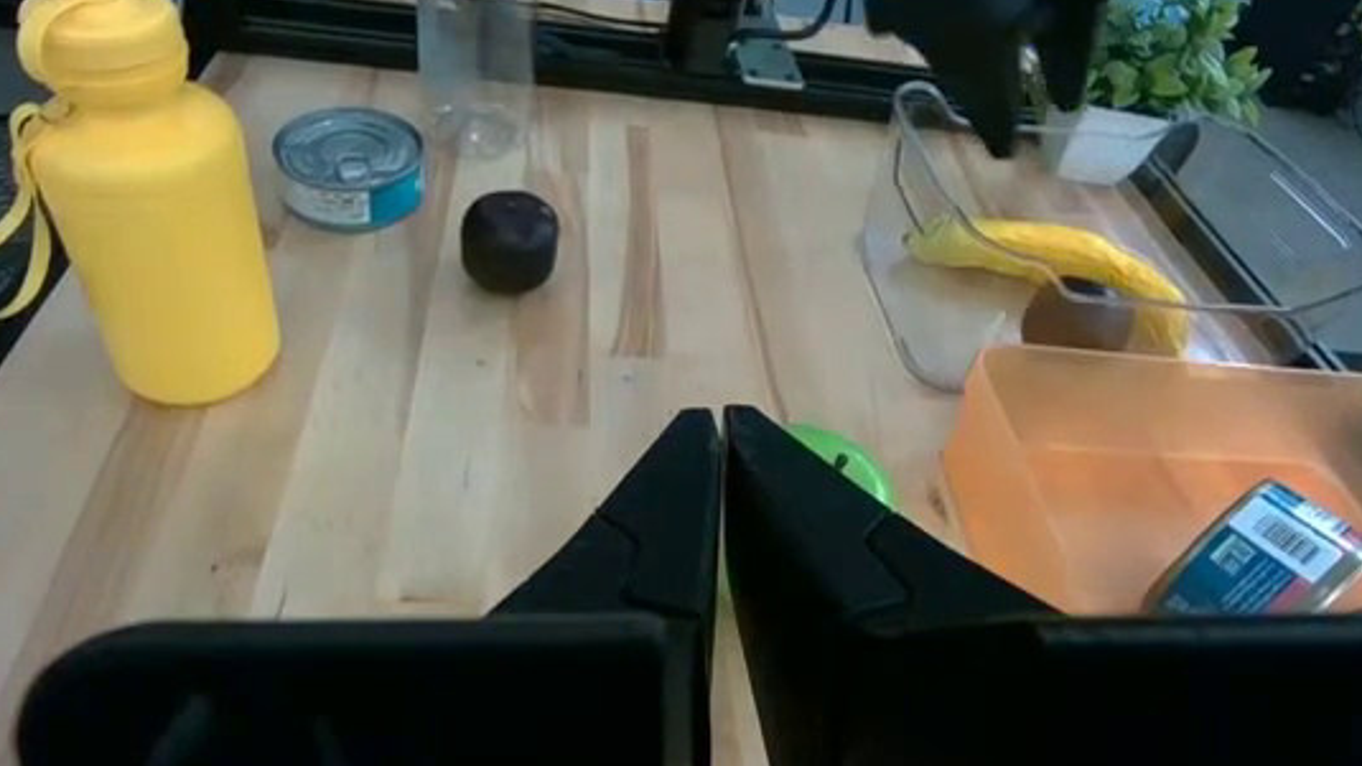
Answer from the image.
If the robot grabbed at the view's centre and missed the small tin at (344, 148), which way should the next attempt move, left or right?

left

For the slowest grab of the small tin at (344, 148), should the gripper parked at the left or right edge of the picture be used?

right

